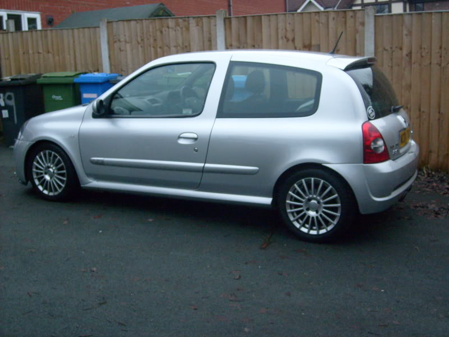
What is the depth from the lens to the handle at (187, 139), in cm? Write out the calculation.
Opposite edges: (177, 138), (198, 138)
True size across the line of sight: about 15.8 cm
Size in the image = 198 - 177 = 21 px
Focal length: about 560 px
Depth = focal length * true size / size in the image = 560 * 15.8 / 21 = 421.3 cm
